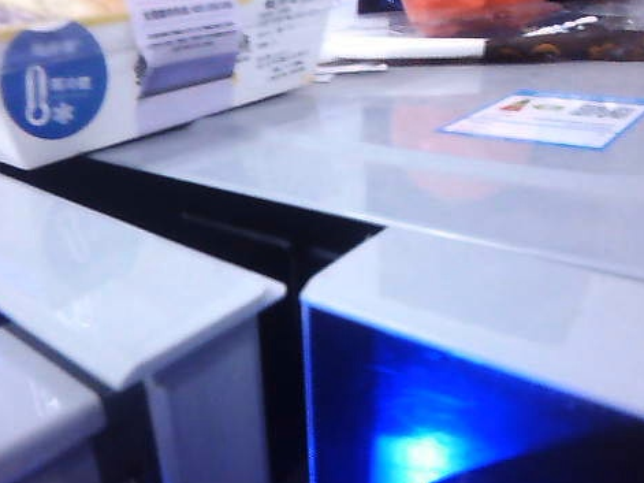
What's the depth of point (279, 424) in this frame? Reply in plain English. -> The distance from the camera to point (279, 424) comes out to 11.5 cm.
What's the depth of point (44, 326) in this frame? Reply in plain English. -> The distance from the camera to point (44, 326) comes out to 9.1 cm.
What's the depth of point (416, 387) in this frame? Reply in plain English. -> The distance from the camera to point (416, 387) comes out to 9.0 cm.
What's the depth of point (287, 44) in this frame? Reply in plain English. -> The distance from the camera to point (287, 44) comes out to 22.2 cm.
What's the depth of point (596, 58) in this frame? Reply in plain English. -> The distance from the camera to point (596, 58) comes out to 26.6 cm.
